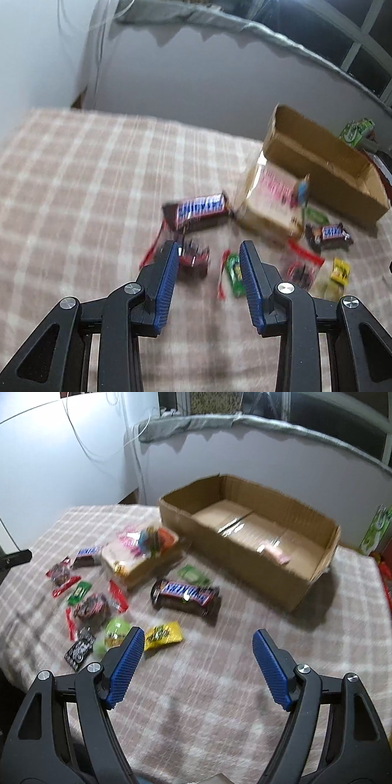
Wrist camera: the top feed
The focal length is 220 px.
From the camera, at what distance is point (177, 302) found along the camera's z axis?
0.17 metres

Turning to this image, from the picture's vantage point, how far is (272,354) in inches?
6.05

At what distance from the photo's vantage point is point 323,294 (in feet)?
0.68

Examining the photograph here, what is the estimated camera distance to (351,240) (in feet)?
0.86

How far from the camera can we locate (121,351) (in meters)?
0.05

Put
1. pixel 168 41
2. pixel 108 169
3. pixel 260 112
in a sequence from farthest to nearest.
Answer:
1. pixel 260 112
2. pixel 168 41
3. pixel 108 169

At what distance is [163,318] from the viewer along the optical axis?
2.85 inches

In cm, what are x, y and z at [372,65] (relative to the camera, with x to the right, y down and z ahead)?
(152.0, -113.4, 119.0)

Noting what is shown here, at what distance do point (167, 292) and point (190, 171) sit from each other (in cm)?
21.2

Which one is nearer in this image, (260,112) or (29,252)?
(29,252)

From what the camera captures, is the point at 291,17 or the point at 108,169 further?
the point at 291,17

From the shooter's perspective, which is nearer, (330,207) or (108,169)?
(108,169)

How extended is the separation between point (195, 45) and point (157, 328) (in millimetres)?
721

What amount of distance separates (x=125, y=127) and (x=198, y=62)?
1.522 feet

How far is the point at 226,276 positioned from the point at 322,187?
0.689ft

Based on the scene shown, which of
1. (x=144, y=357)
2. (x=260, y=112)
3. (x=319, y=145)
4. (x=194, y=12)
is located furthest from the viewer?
(x=260, y=112)

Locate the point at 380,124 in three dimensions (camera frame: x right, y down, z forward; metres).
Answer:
(0.962, -0.374, 0.812)

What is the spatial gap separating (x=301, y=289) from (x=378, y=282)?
309mm

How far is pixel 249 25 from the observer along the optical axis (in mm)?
514

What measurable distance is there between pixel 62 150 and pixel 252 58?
25.56 inches

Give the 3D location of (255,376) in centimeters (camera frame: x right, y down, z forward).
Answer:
(4.8, 15.6, 13.7)

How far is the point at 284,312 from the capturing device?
0.217 ft

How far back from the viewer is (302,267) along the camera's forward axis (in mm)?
194
